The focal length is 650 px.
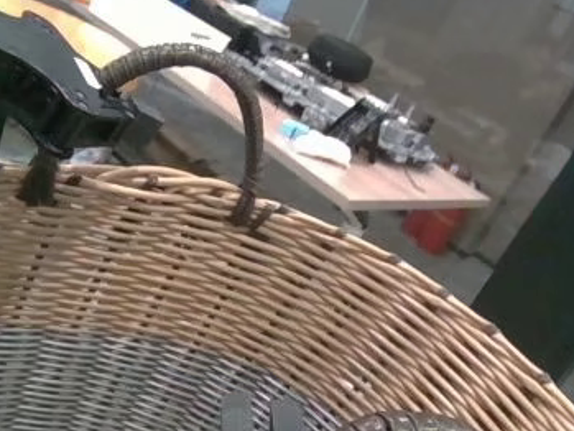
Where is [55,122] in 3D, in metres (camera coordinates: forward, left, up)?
(0.266, 0.098, 0.039)

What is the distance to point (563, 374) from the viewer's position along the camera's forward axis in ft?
5.62

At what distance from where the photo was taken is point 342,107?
5.189 ft

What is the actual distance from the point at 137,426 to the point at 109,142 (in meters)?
0.19

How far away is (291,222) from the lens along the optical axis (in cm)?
38.2

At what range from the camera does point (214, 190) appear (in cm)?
36.8

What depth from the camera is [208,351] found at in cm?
39.7

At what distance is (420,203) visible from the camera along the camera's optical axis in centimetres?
148.5

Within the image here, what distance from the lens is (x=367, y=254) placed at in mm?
386

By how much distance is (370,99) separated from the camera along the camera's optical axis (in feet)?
5.45

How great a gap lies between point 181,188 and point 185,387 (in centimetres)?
12.9

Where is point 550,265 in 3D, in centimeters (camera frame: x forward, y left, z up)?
(171.8, -66.3, -12.9)

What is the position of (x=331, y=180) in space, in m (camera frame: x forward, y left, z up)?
(1.334, -0.086, 0.070)

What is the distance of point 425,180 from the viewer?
1.64 m

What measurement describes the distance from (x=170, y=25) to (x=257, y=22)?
361 mm

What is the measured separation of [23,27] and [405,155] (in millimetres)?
1428
